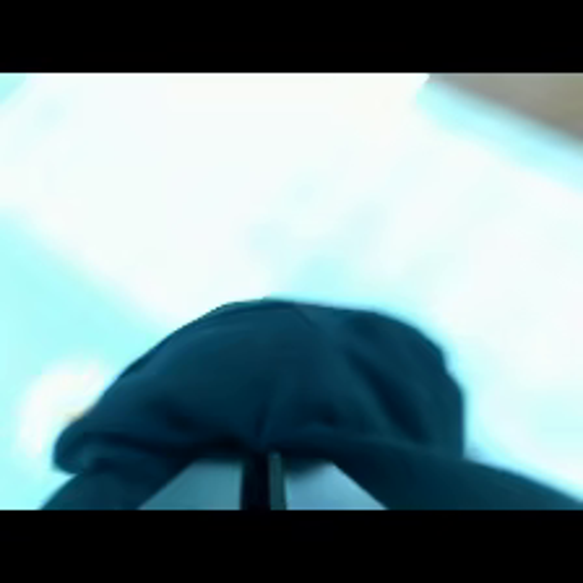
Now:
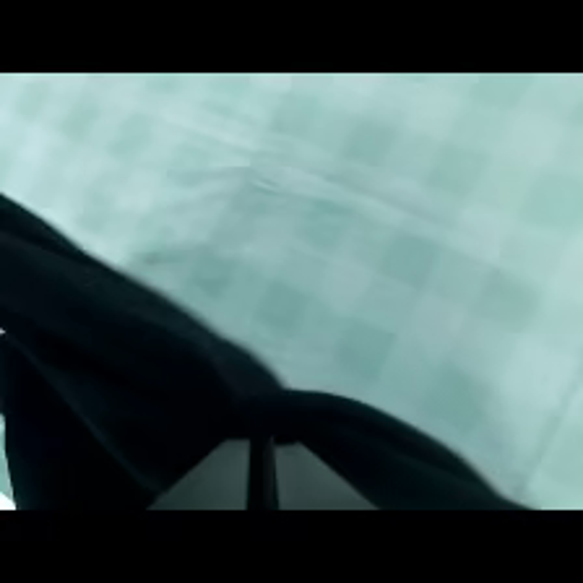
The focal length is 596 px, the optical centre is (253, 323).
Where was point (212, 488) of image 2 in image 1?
on the gripper
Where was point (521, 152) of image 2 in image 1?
out of view
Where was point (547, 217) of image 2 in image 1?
out of view
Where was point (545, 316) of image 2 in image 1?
out of view
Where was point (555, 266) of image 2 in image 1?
out of view
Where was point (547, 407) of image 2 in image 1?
out of view
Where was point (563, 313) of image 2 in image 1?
out of view
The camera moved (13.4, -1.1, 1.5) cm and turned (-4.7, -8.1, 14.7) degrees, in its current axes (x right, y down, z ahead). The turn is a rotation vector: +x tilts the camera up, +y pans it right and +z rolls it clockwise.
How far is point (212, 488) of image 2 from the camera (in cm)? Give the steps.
Same point in image 1: it moves with the camera, so can't triangulate
Depth by eye ~ 14.1 cm
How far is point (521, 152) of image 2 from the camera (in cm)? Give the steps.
Same point in image 1: out of view, so can't triangulate
Depth by eye ~ 43.7 cm
